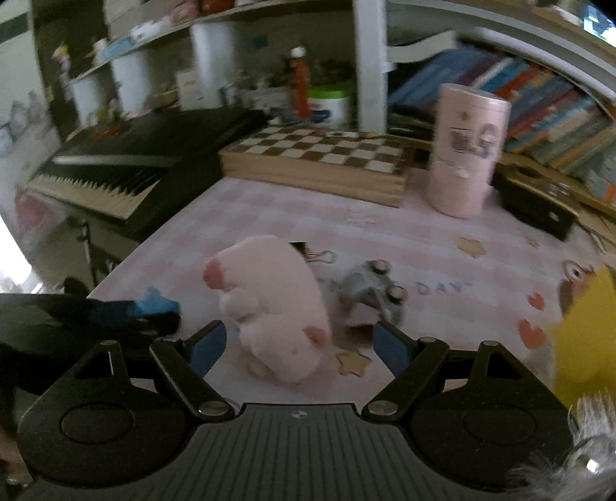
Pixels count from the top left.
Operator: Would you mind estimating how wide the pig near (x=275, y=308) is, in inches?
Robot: 2.5
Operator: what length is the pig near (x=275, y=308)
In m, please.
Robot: 0.103
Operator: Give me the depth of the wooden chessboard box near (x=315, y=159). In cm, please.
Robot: 37.4
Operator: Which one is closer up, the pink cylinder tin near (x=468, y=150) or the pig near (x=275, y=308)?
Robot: pig
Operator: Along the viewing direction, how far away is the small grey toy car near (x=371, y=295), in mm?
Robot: 209
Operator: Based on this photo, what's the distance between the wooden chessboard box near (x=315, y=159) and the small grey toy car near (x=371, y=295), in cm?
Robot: 23.0
